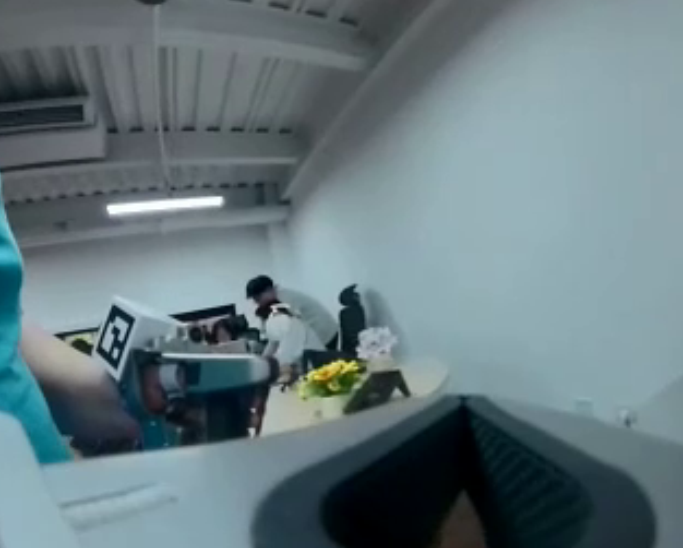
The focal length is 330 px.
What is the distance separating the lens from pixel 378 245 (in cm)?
225.3

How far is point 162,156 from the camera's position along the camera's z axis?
2642 millimetres

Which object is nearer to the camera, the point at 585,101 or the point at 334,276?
the point at 585,101

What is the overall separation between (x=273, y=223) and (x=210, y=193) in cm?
86.1

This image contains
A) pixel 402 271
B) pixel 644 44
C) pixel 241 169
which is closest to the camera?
pixel 644 44

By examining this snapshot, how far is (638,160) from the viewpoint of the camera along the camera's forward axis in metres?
0.698

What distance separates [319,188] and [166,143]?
4.620 feet

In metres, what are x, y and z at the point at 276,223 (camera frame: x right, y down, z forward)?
(-0.853, -0.633, 4.409)

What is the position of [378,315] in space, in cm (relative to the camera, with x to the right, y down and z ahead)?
(26.0, 30.3, 242.7)

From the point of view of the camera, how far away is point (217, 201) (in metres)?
3.255

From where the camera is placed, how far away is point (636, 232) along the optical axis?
752 millimetres

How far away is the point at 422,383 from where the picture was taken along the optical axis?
104.5cm

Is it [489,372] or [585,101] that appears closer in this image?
[585,101]

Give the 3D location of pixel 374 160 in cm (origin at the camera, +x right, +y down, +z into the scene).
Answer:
(19.1, -75.0, 213.5)

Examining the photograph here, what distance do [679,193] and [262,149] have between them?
3202mm

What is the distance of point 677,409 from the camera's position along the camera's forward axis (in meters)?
0.683

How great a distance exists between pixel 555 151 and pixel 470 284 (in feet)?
2.489

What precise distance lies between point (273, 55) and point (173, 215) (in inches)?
97.95

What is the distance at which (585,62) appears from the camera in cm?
77.7

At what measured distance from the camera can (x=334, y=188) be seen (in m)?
2.762

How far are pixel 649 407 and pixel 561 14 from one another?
1506 mm

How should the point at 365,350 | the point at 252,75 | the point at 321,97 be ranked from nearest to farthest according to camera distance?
the point at 365,350 → the point at 252,75 → the point at 321,97
